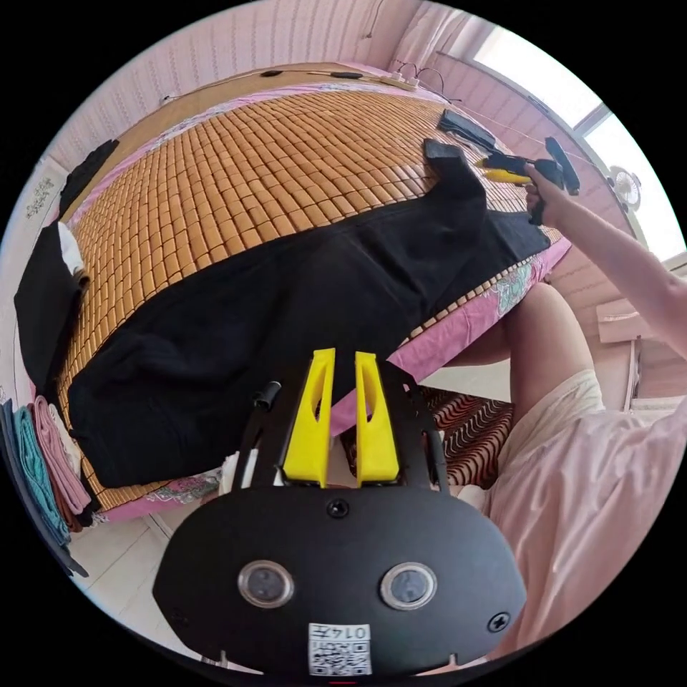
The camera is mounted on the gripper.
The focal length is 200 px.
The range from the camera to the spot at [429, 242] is 26.1 centimeters.
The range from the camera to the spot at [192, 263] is 21.5 centimeters.
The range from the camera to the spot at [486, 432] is 29.1 centimeters.
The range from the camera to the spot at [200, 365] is 20.0 centimeters.
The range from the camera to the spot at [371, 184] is 27.3 centimeters.
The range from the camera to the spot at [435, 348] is 26.8 centimeters.
